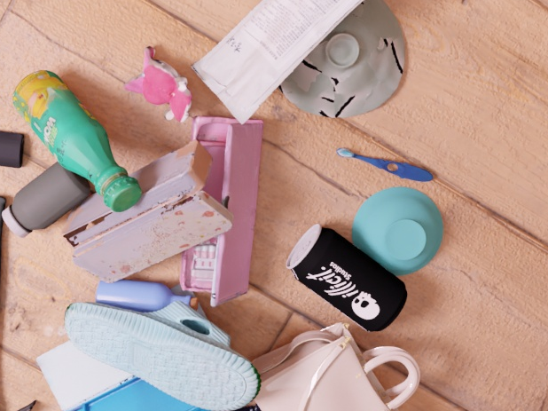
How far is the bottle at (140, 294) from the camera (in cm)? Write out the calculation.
Edge pixels: (96, 291), (196, 302)
Physical size ≈ 13.3 cm
Size in the image = √((196 − 96)² + (302 − 291)²) = 101 px
Focal length ≈ 810 px
Distance = focal length × physical size ÷ size in the image = 810 × 13.3 ÷ 101 = 106.7 cm
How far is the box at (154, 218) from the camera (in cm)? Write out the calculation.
Edge pixels: (64, 236), (209, 170)
Physical size ≈ 19.5 cm
Size in the image = √((209 − 64)² + (236 − 170)²) = 159 px
Distance = focal length × physical size ÷ size in the image = 810 × 19.5 ÷ 159 = 99.3 cm
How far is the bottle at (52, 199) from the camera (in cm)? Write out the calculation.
Edge pixels: (11, 231), (82, 177)
Physical size ≈ 11.4 cm
Size in the image = √((82 − 11)² + (231 − 177)²) = 89 px
Distance = focal length × physical size ÷ size in the image = 810 × 11.4 ÷ 89 = 103.8 cm
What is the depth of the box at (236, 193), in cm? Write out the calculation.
Edge pixels: (228, 117), (212, 305)
Physical size ≈ 23.7 cm
Size in the image = √((228 − 212)² + (305 − 117)²) = 189 px
Distance = focal length × physical size ÷ size in the image = 810 × 23.7 ÷ 189 = 101.6 cm
